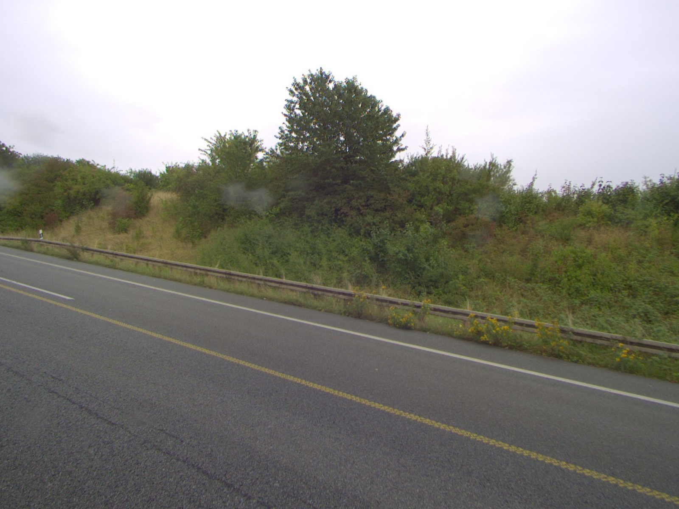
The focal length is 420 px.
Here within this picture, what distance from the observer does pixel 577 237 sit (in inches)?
725

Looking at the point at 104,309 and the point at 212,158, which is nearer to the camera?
the point at 104,309

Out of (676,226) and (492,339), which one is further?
(676,226)

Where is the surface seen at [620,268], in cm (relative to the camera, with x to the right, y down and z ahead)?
(1036, 51, 1576)

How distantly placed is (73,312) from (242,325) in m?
3.17

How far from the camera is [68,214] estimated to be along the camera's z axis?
114 feet

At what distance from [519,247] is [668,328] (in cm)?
706

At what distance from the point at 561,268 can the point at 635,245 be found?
3804mm

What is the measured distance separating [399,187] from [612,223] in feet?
32.0

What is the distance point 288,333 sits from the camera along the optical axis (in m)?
8.77

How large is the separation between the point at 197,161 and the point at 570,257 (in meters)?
30.0

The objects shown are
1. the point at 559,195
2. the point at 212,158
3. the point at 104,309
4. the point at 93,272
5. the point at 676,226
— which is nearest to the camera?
the point at 104,309

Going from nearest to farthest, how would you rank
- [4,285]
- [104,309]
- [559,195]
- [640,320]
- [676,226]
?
[104,309] → [4,285] → [640,320] → [676,226] → [559,195]

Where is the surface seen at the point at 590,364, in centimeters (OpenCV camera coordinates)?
(593, 251, 999)

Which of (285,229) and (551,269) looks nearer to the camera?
(551,269)

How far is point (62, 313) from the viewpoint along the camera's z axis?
7.50 m

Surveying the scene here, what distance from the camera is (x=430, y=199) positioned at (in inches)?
853

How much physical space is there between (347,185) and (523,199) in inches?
345

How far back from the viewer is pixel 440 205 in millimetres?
20992

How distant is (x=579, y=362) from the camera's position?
10.0 meters

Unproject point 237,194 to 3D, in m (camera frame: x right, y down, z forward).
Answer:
(-6.79, -3.83, 27.82)

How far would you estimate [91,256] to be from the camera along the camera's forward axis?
74.0ft

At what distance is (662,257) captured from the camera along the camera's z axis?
15490 millimetres
